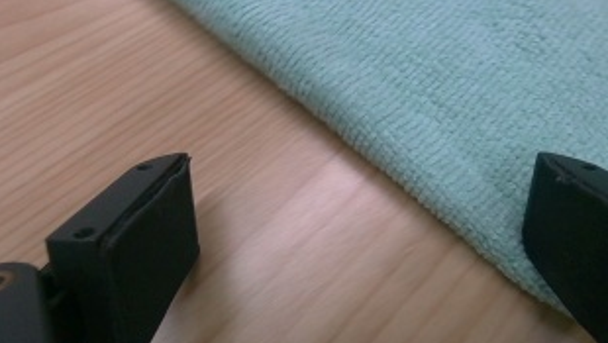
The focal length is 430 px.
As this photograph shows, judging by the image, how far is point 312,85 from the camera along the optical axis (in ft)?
0.36

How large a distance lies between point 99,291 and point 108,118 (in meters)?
0.07

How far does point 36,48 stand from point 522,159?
13.8 cm

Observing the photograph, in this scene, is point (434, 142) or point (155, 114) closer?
point (434, 142)

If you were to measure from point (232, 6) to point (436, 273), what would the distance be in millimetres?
92

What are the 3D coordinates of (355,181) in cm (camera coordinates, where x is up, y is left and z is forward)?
(-0.3, -1.4, 10.9)

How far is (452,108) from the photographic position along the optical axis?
0.340ft

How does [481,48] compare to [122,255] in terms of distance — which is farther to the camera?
[481,48]

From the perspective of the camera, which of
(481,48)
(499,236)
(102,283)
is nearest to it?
(102,283)

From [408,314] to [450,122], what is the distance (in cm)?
4.7

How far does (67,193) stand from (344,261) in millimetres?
72

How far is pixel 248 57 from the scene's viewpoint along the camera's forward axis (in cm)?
12.4

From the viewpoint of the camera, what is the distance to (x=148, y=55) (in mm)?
128

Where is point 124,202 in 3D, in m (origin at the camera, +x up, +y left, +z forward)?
(-0.005, 0.030, 0.074)

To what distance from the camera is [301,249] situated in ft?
0.34

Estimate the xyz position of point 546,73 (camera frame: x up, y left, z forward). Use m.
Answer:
(0.026, -0.064, 0.108)

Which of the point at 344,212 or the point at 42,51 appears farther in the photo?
the point at 42,51

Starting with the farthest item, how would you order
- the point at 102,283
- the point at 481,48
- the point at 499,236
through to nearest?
1. the point at 481,48
2. the point at 499,236
3. the point at 102,283

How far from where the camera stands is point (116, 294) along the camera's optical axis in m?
0.07

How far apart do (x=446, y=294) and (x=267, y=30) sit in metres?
0.08

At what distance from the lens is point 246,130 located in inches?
4.59

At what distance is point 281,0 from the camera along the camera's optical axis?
0.387ft

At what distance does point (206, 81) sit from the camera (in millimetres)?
123
